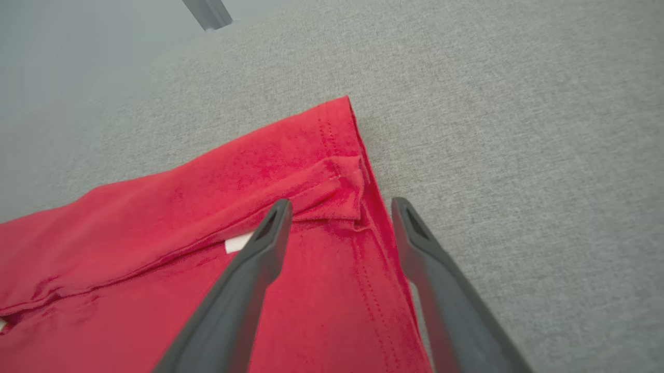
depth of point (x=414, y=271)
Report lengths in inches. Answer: around 3.2 inches
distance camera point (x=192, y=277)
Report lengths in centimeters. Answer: around 14.4 centimeters
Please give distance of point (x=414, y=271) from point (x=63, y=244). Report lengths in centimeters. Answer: around 22.6 centimeters
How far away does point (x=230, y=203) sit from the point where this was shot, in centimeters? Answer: around 15.0 centimeters
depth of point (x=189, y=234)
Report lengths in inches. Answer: around 5.8 inches
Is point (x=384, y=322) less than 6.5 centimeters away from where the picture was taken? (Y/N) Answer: N
